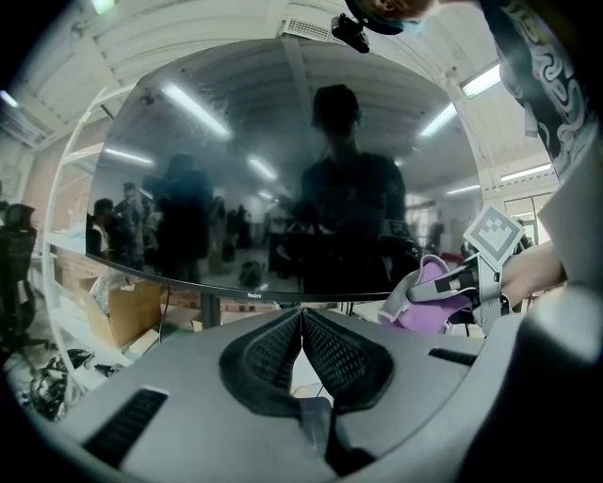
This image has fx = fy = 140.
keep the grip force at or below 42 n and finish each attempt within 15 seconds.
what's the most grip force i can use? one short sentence you can use up to 42 n of grip force.
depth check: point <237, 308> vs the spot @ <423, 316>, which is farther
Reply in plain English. Point <237, 308> is the more distant one.
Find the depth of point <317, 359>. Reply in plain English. The camera is 0.085 m from point <317, 359>.
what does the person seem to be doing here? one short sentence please they seem to be using grippers to handle a soft-looking purple and grey item.
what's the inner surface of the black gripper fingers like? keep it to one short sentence it has a textured, grid-like pattern of small bumps or holes.
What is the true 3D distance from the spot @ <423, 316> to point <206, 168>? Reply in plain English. My estimate is 0.444 m.
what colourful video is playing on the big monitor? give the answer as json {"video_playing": false, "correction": "the monitor looks dark and just shows reflections of the room"}
